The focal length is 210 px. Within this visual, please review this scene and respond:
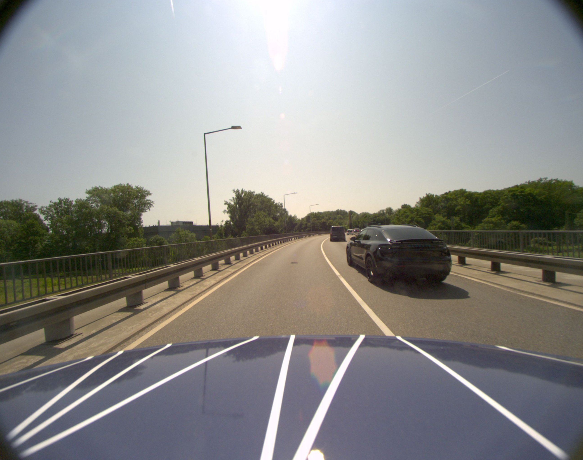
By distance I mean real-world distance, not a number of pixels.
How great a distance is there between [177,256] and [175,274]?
17.9 feet

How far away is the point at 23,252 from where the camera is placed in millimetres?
78085

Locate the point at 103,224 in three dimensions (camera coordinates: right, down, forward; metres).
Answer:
(-69.92, -2.21, 76.83)

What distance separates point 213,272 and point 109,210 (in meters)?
94.4

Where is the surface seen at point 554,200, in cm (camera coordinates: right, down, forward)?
(9953, -1125, 7744)

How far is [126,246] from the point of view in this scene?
262 feet

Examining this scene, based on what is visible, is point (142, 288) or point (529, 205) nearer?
point (142, 288)

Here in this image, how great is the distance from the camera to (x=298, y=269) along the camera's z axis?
8.78 m

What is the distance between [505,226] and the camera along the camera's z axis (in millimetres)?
62149

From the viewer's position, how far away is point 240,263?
10344mm

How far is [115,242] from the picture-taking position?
79399mm

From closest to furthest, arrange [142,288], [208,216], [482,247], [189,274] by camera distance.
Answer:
[142,288], [189,274], [482,247], [208,216]

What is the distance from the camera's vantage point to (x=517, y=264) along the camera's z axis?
5129 millimetres

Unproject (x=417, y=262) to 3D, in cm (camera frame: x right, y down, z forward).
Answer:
(240, 62, 388)

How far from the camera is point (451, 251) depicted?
388 cm

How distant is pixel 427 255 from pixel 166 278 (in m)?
5.59

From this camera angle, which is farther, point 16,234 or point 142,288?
point 16,234

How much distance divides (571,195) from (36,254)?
19776cm

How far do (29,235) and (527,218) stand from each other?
185459mm

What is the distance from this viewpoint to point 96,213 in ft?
258

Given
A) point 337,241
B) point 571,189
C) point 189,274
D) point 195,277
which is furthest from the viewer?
point 571,189

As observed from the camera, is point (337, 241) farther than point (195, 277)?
Yes

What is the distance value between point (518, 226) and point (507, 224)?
12.0 meters
